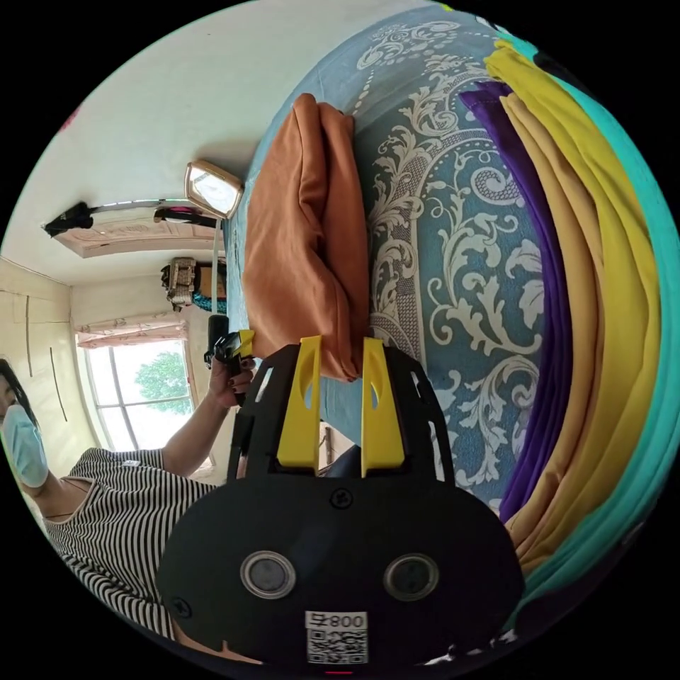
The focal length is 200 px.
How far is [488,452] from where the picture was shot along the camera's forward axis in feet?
0.356

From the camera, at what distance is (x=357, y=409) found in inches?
8.76

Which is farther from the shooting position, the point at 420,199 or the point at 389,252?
the point at 389,252

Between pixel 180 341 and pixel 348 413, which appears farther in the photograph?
pixel 180 341

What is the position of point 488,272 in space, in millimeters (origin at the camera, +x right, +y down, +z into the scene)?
(99, -50, 108)

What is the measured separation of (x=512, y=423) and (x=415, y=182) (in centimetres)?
21.2

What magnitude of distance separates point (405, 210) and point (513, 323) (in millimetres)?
134

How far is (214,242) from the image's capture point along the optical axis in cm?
107.4

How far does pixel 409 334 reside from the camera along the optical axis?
0.165 m

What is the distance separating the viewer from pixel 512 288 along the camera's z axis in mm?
97

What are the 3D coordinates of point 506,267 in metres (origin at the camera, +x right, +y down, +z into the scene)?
(0.108, -0.051, 0.098)

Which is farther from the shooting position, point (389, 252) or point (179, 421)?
point (179, 421)

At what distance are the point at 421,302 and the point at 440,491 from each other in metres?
0.139

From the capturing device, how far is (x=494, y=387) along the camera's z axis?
0.360ft

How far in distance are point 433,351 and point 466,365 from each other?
29mm

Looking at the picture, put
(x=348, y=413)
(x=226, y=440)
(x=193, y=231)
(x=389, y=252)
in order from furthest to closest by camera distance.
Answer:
(x=226, y=440) → (x=193, y=231) → (x=348, y=413) → (x=389, y=252)

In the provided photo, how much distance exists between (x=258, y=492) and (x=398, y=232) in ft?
0.672

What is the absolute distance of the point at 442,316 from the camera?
0.140 m

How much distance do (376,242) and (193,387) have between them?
3773mm

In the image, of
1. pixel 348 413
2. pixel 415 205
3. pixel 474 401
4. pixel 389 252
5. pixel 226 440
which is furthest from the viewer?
pixel 226 440

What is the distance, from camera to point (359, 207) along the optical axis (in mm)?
170

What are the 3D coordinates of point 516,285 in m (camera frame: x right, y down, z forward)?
(0.111, -0.038, 0.094)

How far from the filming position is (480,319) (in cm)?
11.6
